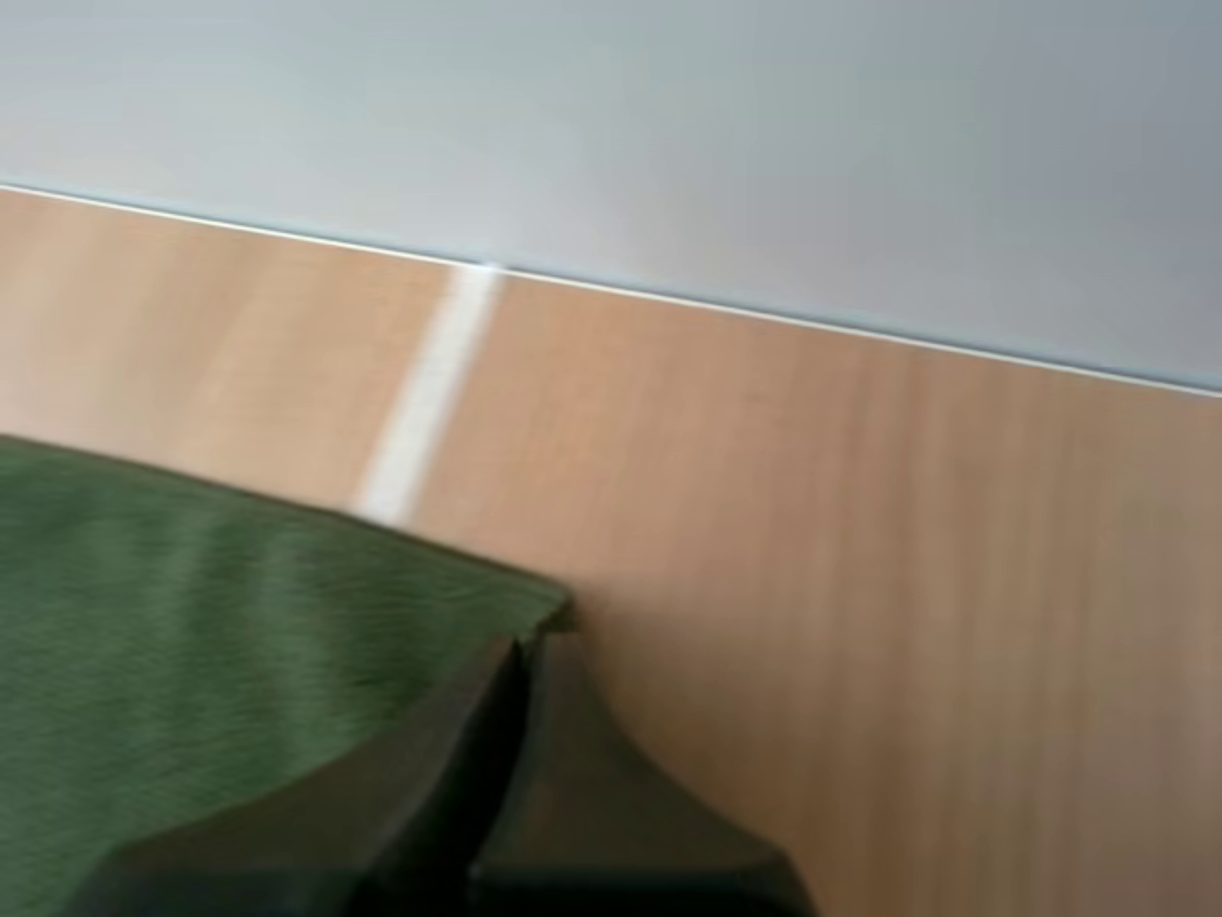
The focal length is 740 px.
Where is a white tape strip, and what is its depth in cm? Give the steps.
Position in the image: (430, 392)
Opposite edges: (376, 521), (478, 265)
Span in pixels = √((478 − 376)² + (521 − 265)²) = 276 px
True span ≈ 6.5 cm
Depth = focal length × true span ÷ span in pixels = 740 × 6.5 ÷ 276 = 17.4 cm
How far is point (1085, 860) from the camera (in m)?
0.117
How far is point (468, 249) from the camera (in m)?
0.177
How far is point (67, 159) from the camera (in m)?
0.204
